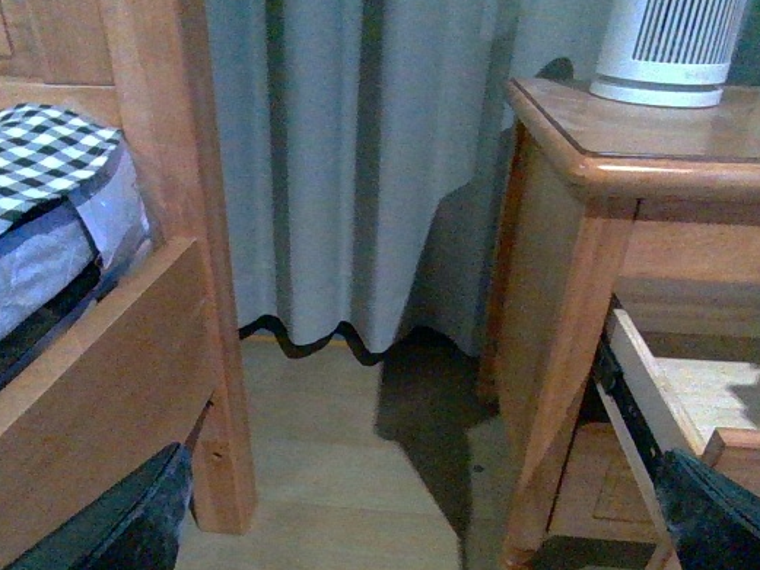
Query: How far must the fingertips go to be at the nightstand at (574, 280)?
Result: 37.0 cm
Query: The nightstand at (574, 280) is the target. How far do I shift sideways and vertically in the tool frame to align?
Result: right by 14.5 cm; down by 10.5 cm
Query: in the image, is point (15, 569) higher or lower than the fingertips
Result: lower
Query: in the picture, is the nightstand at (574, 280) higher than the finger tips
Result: yes
